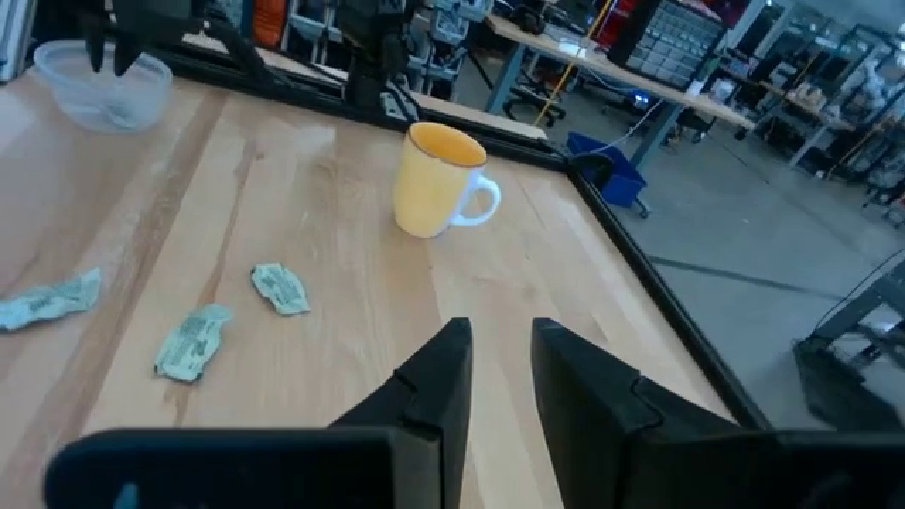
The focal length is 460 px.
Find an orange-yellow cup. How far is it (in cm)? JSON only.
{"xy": [441, 177], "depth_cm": 44.5}
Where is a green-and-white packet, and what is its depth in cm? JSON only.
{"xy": [45, 303], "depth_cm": 28.7}
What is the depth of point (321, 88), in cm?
68.7
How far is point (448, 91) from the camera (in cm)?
233.3
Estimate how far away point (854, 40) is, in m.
4.92
